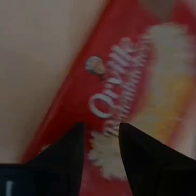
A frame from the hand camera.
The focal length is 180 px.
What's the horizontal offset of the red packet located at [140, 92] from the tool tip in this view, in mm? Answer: right 27 millimetres
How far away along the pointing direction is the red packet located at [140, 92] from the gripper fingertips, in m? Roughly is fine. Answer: about 0.02 metres
